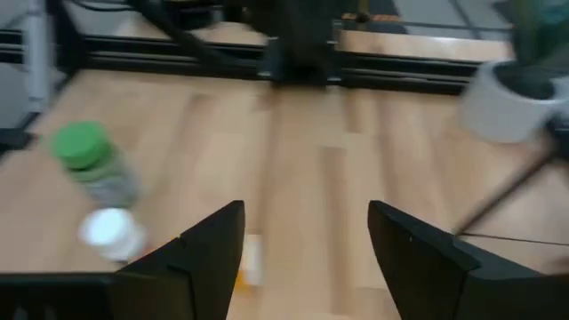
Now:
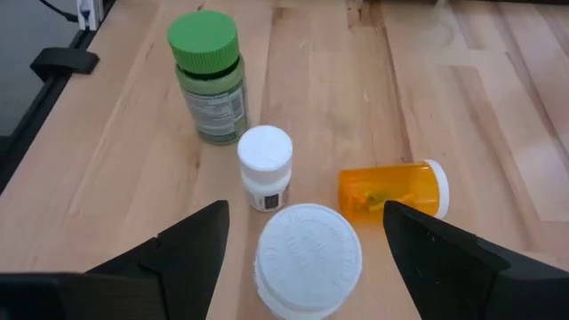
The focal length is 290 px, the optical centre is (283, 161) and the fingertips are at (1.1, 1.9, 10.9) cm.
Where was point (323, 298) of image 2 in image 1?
out of view
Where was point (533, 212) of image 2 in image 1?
[351, 280]
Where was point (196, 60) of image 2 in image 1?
[70, 160]
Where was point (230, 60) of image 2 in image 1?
[90, 160]
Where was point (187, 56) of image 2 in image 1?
[62, 158]
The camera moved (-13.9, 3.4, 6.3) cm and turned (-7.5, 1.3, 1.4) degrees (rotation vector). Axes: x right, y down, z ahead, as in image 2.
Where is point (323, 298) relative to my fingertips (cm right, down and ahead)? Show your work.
In image 1: out of view, so can't triangulate
Estimated depth ≈ 10.8 cm
Right of the camera = (x − centre x) × depth / focal length = (323 − 283) × 10.8 / 290 = 1.5 cm
Down from the camera = (y − centre y) × depth / focal length = (298 − 161) × 10.8 / 290 = 5.1 cm
Offset = (right, down, depth) − fingertips = (1.5, 5.1, 10.8) − (1.1, 1.9, 10.9) = (0.4, 3.2, -0.1) cm
Between the fingers? no
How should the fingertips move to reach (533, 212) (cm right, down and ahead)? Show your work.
In image 1: (351, 280)
Lens distortion: small
With the camera's turn undone = (351, 280) rotated by (7.5, -1.3, -1.4) degrees = (344, 236)
Parallax in x = 344 − 533 = -189 px
Pixels from centre = 344 − 283 = 61 px
Depth = (focal length × move right − pixels from centre × move ahead) / parallax = (290 × (-13.9) − 61 × 6.3) / (-189) = (-4031 − 384.3) / (-189) = -4415.3 / (-189) = 23.4 cm
Right of the camera ≈ 20.5 cm
Down from the camera ≈ 4.2 cm
Offset = (right, down, depth) − fingertips = (20.5, 4.2, 23.4) − (1.1, 1.9, 10.9) = (19.4, 2.3, 12.5) cm
Between the fingers? no
